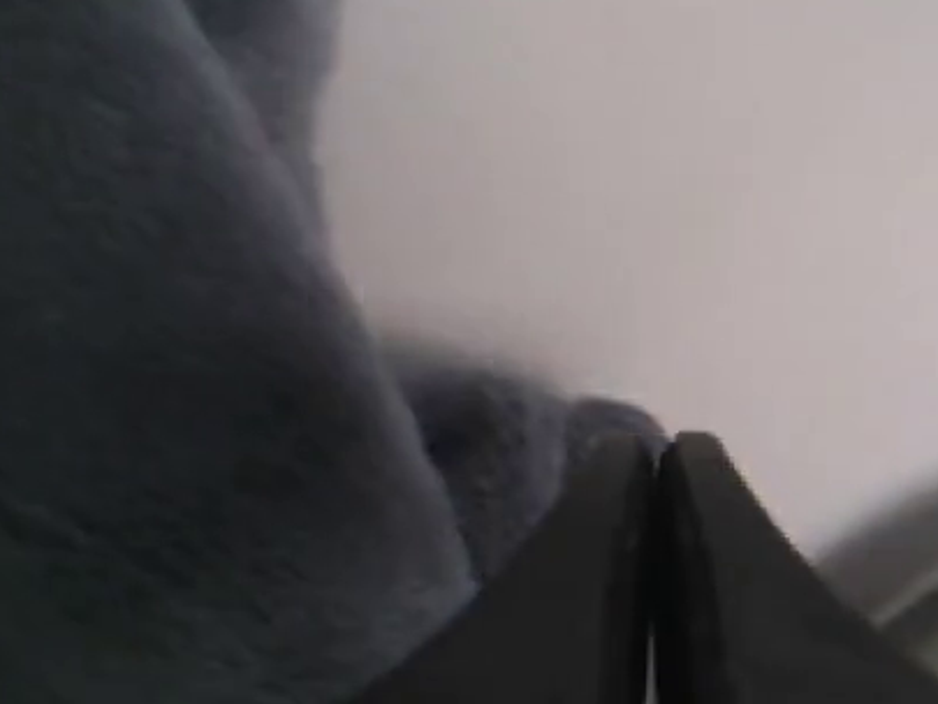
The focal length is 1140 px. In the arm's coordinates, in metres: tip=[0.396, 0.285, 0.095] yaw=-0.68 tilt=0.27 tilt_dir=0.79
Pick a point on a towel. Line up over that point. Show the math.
Towel: at (110, 325)
Going straight down, the gripper lands at: (622, 380)
Gap right in the picture ≈ -0.067 m
Gap up in the picture ≈ 0.022 m
Picture right, in the arm's axes = (cos(yaw), sin(yaw)) = (cos(-0.68), sin(-0.68)) = (0.778, -0.629)
Picture up, in the arm's axes = (-sin(yaw), cos(yaw)) = (0.629, 0.778)
Move = gap right * picture right + gap up * picture up = -0.067 * (0.778, -0.629) + 0.022 * (0.629, 0.778) = (-0.038, 0.059) m
New position = tip + move = (0.396, 0.285) + (-0.038, 0.059) = (0.358, 0.344) m
Distance to move = sqrt((-0.038)^2 + 0.059^2) = 0.070 m
Lined up already (within 0.02 m)? 0.070 >= 0.02, so no
